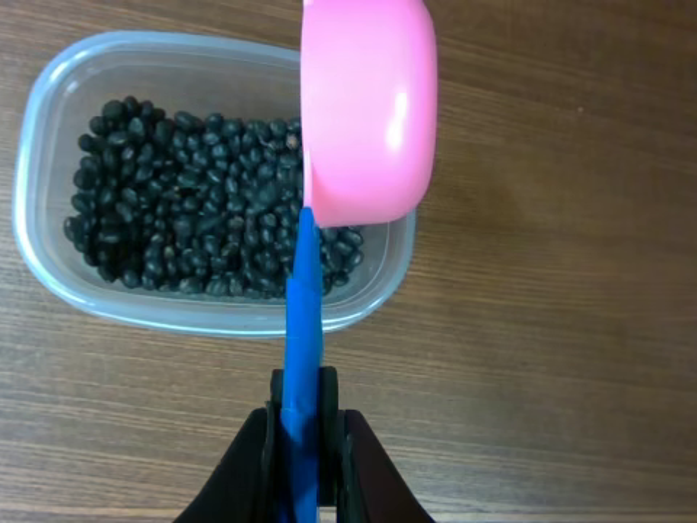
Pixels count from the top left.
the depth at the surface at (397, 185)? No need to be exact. 13 centimetres from the camera.
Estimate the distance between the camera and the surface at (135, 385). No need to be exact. Close to 24 centimetres.
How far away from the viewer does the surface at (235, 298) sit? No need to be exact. About 22 centimetres from the camera.
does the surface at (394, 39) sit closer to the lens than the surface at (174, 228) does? Yes.
